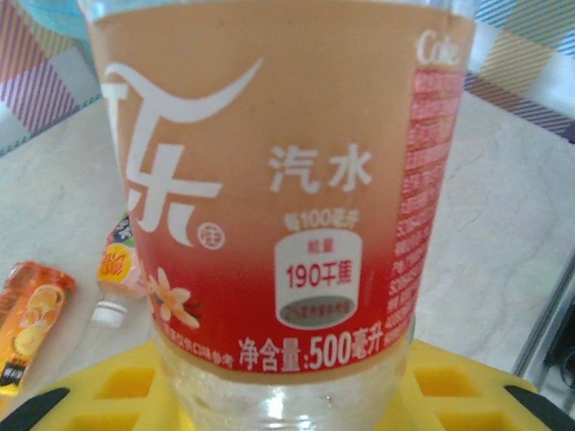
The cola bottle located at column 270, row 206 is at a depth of 5 cm.
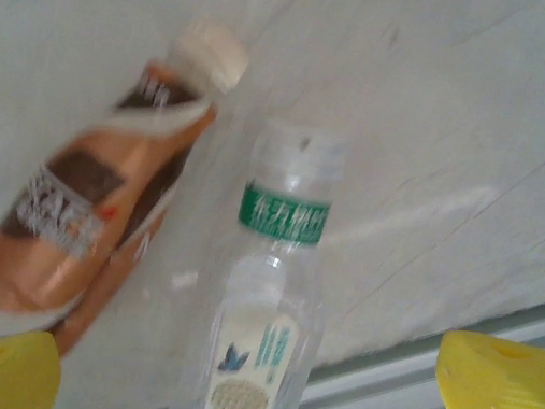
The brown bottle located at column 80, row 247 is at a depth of 16 cm.
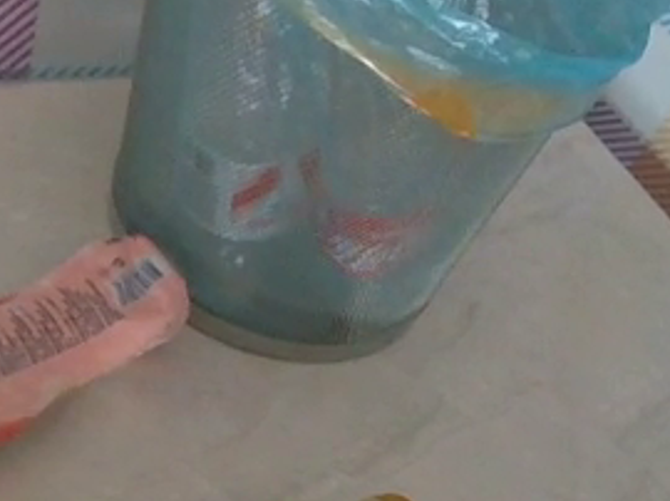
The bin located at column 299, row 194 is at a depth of 47 cm.
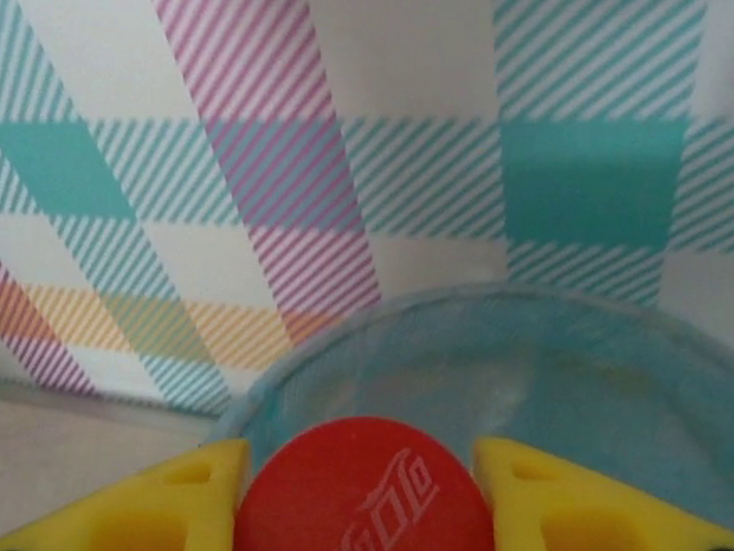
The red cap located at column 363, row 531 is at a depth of 7 cm.
